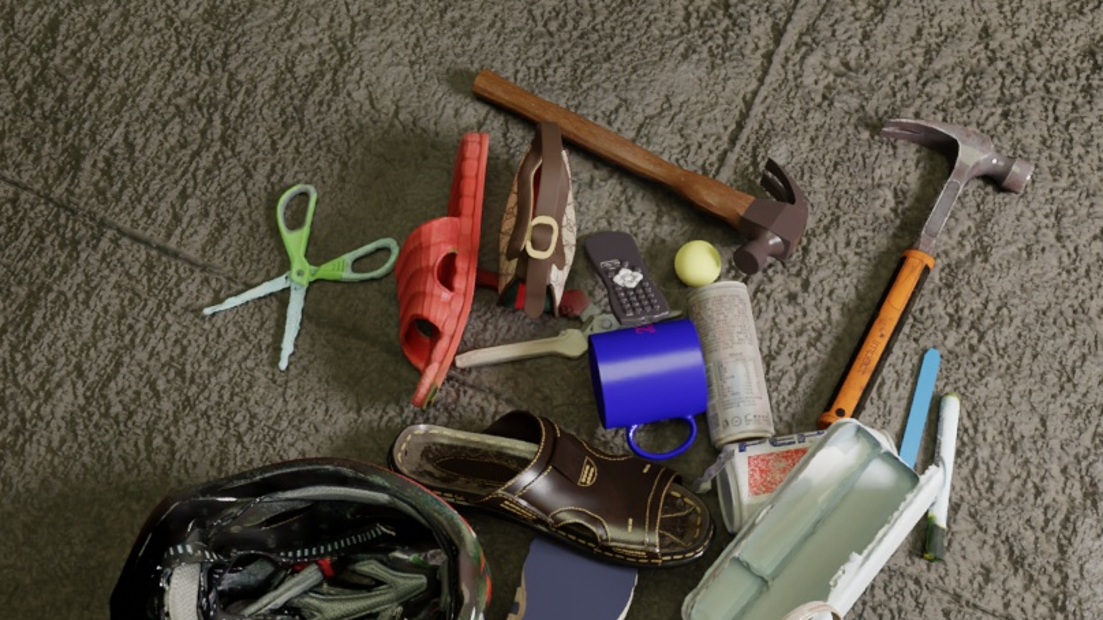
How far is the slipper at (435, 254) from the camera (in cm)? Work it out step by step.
Opposite edges: (463, 136), (440, 386)
Actual size across the line of sight ≈ 20.7 cm
Size in the image = √((463 - 440)² + (386 - 136)²) = 251 px
Focal length ≈ 1250 px
Distance from the camera = focal length × actual size / size in the image = 1250 × 20.7 / 251 = 103.1 cm
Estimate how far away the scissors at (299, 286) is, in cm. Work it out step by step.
Opposite edges: (374, 240), (285, 369)
Actual size across the line of sight ≈ 13.3 cm
Size in the image = √((374 - 285)² + (369 - 240)²) = 157 px
Distance from the camera = focal length × actual size / size in the image = 1250 × 13.3 / 157 = 105.9 cm
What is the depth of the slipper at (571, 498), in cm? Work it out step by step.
Opposite edges: (404, 428), (710, 542)
Actual size across the line of sight ≈ 25.5 cm
Size in the image = √((710 - 404)² + (542 - 428)²) = 327 px
Distance from the camera = focal length × actual size / size in the image = 1250 × 25.5 / 327 = 97.5 cm
